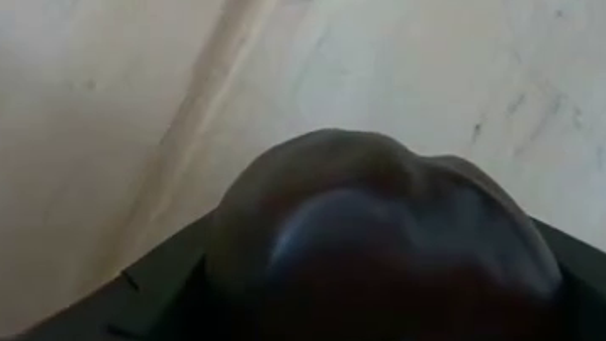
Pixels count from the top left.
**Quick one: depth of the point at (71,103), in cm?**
11.0 cm

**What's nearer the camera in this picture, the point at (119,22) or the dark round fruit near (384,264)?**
the dark round fruit near (384,264)

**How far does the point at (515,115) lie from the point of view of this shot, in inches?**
4.9 in

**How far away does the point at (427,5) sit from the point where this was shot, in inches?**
4.8 in

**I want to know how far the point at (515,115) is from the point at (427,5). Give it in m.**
0.032 m

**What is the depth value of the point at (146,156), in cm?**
11.2 cm

